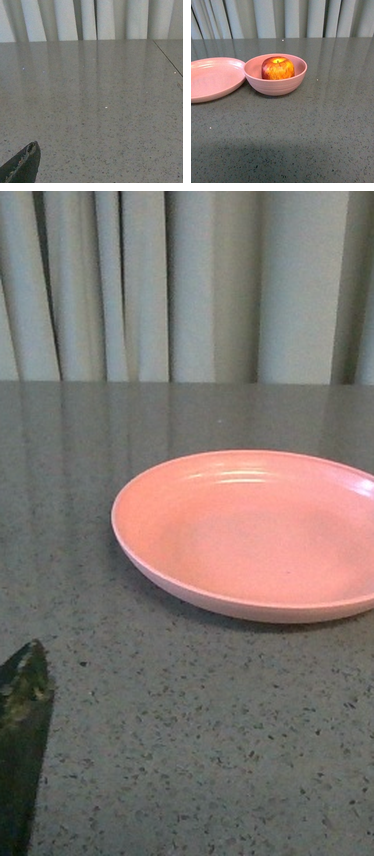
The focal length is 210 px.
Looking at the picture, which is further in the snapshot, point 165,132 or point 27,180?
point 165,132

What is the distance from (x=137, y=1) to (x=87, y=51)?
0.237 metres

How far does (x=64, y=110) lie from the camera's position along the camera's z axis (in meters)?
0.356

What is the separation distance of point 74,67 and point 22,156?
44.3 centimetres

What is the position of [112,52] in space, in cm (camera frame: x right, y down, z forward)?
(6.0, -11.3, 61.4)

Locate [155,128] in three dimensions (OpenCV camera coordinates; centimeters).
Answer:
(9.3, 5.4, 30.3)

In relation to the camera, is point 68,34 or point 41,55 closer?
point 41,55

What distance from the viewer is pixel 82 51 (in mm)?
626

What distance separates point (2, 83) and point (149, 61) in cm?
35.4

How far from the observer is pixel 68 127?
31.4cm

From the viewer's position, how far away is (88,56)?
58.5cm

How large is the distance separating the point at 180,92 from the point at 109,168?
22.8cm

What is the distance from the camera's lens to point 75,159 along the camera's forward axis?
0.848 ft

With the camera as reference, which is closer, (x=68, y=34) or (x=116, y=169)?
(x=116, y=169)

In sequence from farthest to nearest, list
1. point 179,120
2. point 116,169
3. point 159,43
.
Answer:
1. point 159,43
2. point 179,120
3. point 116,169

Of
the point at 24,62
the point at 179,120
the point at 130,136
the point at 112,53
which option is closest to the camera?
the point at 130,136

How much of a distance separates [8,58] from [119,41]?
1.133 ft

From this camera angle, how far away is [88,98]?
389mm

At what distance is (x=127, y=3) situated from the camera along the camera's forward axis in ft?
2.293

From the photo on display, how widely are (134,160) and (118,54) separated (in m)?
0.391

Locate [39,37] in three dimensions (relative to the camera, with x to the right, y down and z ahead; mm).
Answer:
(-172, -180, 729)

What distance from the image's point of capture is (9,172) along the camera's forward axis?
7.7 centimetres

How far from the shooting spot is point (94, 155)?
0.262 metres
